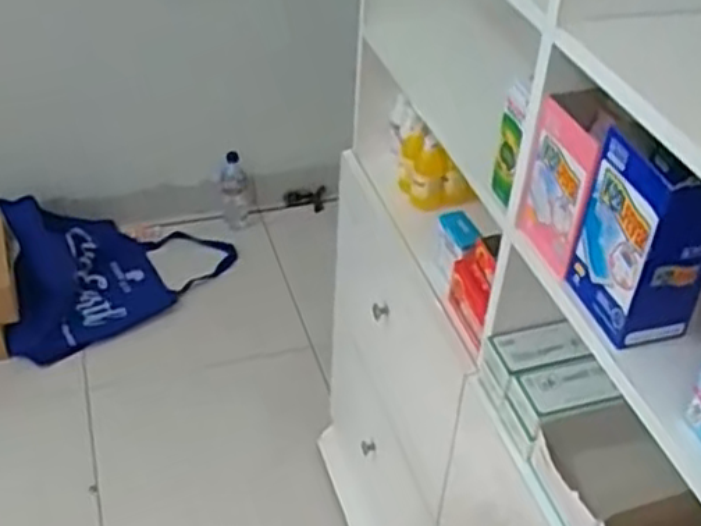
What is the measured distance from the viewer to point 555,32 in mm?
733

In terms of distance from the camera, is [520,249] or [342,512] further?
[342,512]

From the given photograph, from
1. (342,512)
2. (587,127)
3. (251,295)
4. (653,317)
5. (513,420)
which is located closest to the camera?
(653,317)

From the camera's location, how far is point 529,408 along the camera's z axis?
0.888 metres

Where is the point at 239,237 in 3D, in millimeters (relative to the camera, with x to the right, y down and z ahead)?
(-293, -69, 2303)

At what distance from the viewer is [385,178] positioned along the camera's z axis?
4.382ft

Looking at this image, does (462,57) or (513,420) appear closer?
(513,420)

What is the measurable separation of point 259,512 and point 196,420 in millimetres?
261

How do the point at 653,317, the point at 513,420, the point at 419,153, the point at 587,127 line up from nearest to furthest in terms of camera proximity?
1. the point at 653,317
2. the point at 587,127
3. the point at 513,420
4. the point at 419,153

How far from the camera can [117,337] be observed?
6.245 feet

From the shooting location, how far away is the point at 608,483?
0.897 metres

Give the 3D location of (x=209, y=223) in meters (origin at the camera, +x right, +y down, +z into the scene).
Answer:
(-0.363, -0.102, 2.237)

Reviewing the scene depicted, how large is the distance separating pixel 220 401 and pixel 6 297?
0.500 meters

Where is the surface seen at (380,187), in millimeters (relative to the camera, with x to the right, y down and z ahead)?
(47, -119, 1353)

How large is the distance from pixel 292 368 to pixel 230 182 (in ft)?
1.745

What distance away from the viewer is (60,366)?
1849 mm

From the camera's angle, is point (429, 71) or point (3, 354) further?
point (3, 354)

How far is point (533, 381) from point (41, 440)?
124.7 centimetres

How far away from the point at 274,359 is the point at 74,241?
52.5 centimetres

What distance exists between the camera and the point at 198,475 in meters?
1.747

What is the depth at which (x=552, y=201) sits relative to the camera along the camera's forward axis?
0.815 metres

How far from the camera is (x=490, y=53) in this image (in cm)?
121.8

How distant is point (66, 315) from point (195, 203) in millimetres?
452
